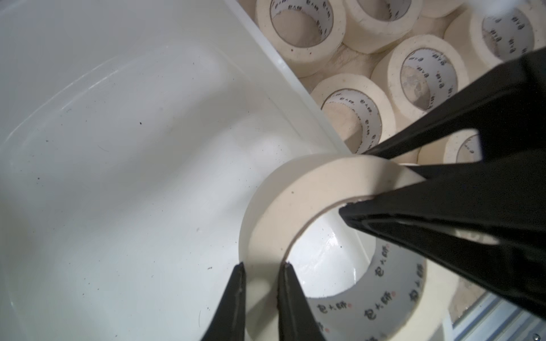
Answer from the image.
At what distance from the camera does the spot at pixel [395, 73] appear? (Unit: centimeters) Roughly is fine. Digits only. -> 23
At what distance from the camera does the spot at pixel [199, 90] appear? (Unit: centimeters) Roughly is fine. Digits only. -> 24
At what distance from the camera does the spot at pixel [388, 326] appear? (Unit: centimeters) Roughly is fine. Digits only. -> 9
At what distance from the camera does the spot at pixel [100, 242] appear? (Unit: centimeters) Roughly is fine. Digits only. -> 22
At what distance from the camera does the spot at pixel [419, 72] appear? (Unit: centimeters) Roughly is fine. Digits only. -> 27
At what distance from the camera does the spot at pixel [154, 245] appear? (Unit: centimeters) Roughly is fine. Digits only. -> 22
